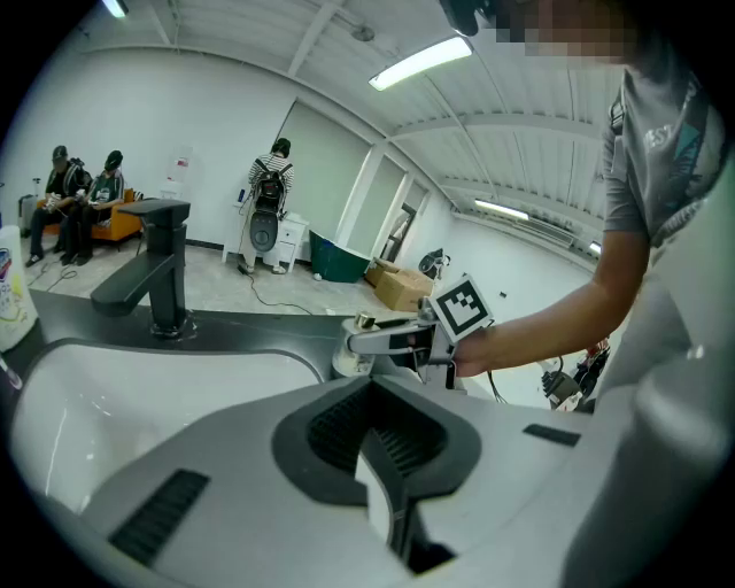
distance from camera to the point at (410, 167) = 309 cm.
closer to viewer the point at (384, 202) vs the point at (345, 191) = The point at (345, 191).
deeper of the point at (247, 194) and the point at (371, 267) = The point at (371, 267).
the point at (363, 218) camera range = 326 cm.
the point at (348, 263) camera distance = 276 cm.
